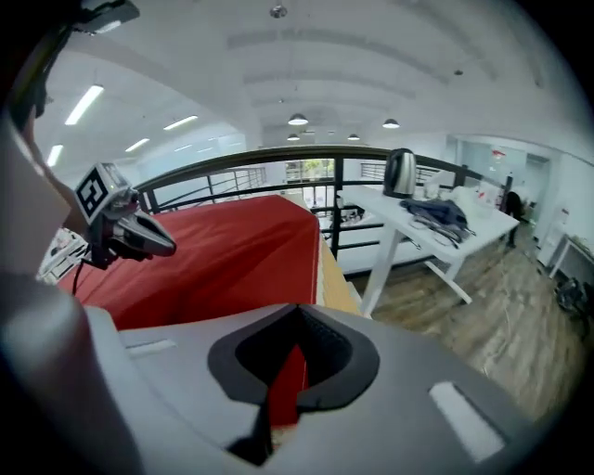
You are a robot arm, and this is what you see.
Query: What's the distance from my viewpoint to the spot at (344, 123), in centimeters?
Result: 501.2 centimeters
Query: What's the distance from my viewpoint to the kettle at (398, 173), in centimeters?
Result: 50.6 centimeters
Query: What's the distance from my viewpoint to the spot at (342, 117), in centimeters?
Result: 456.8 centimeters
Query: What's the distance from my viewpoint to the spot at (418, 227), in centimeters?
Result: 28.5 centimeters
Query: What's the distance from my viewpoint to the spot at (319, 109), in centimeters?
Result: 418.1 centimeters
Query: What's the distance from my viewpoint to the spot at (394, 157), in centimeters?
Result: 49.9 centimeters
